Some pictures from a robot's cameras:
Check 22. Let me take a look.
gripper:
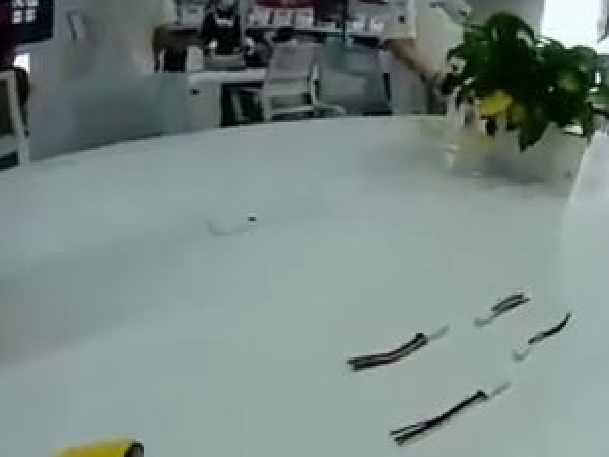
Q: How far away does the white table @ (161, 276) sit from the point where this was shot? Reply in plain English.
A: Looks like 41.6 cm.
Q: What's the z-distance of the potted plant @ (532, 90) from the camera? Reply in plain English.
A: Somewhere near 67.6 cm.
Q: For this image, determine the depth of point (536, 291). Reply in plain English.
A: Close to 39.1 cm.
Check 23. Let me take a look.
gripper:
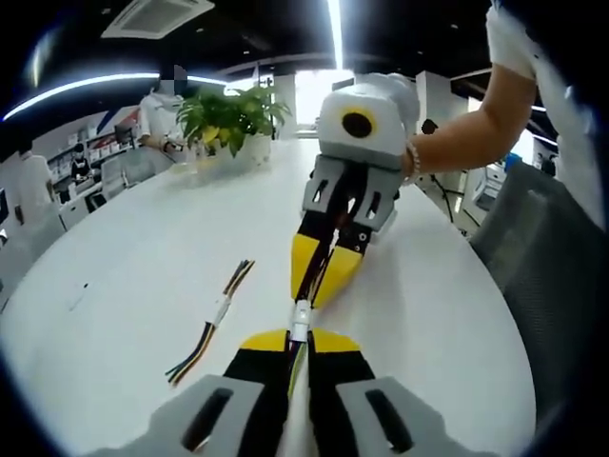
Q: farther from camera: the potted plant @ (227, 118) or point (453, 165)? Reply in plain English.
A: The potted plant @ (227, 118) is the more distant one.
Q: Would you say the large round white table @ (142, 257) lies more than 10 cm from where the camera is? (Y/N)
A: Y
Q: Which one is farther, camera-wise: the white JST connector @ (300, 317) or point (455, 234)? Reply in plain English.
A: point (455, 234)
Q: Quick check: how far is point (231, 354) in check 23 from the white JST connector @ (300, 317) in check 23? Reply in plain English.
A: ~6.6 cm
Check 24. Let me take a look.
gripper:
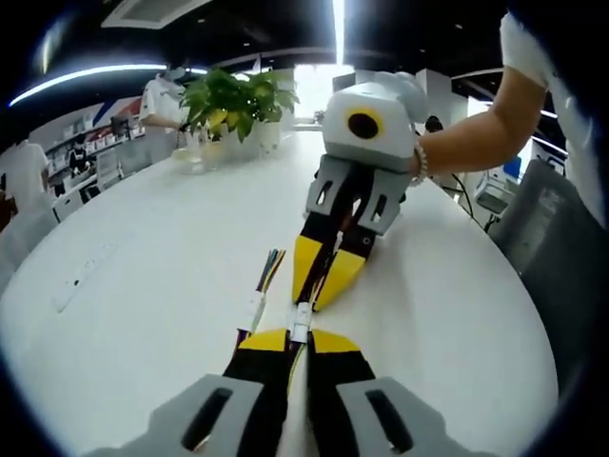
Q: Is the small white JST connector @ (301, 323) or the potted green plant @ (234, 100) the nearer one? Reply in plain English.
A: Closer: the small white JST connector
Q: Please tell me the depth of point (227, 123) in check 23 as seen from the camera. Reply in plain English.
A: Estimated at 49.0 cm.
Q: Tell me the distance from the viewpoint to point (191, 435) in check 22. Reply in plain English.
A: Point (191, 435) in check 22 sits about 24.2 cm away.
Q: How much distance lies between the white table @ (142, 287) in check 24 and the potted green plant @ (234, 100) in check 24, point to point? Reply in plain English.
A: approx 51.5 cm
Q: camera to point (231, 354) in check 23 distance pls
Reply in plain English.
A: Roughly 13.1 cm.
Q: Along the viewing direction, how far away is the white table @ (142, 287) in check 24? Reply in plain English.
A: 15.0 cm.
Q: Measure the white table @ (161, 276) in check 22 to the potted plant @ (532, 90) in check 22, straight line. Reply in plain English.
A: The distance is about 68.3 cm.
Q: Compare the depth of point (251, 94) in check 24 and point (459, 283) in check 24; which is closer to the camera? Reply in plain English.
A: Pretty sure it's point (459, 283) in check 24.
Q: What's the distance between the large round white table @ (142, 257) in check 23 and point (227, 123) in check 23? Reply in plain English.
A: 44.2 cm
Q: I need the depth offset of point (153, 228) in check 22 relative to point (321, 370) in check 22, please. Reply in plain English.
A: About 22.8 cm further away.
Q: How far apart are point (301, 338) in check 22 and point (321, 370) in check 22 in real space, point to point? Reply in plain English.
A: That's roughly 4.0 cm.
